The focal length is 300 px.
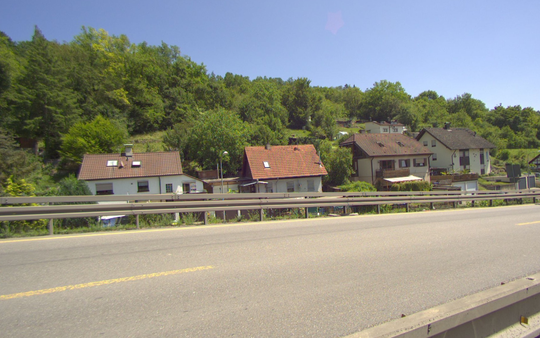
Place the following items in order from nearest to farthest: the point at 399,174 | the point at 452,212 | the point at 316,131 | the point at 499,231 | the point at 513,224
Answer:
the point at 499,231, the point at 513,224, the point at 452,212, the point at 399,174, the point at 316,131

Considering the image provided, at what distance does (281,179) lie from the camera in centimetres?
4015

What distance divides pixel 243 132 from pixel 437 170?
125 ft

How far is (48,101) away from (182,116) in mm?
21974

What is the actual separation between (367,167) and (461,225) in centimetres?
3575

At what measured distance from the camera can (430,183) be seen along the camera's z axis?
47338mm

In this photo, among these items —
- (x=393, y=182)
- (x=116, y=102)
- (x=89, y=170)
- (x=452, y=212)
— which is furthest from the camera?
(x=116, y=102)

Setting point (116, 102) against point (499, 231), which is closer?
point (499, 231)

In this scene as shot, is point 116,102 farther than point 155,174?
Yes

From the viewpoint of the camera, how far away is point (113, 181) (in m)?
33.8

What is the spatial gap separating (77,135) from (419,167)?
50459 mm

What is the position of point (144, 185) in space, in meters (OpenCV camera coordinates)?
(-15.97, 2.10, 37.81)

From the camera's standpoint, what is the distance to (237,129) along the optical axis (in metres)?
47.6

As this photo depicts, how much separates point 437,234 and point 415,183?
3720 cm

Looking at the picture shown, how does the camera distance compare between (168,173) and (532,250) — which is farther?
(168,173)

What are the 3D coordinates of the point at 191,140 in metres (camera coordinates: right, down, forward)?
(-13.02, -4.57, 49.28)

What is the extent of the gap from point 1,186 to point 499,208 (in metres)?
33.8

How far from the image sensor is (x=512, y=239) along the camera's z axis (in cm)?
708

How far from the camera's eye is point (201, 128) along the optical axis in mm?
49359

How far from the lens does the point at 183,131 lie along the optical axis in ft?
162

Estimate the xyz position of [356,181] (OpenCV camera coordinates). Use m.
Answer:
(11.56, 1.55, 39.16)

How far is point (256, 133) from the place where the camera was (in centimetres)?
5004

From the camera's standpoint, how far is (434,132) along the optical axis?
61688 millimetres
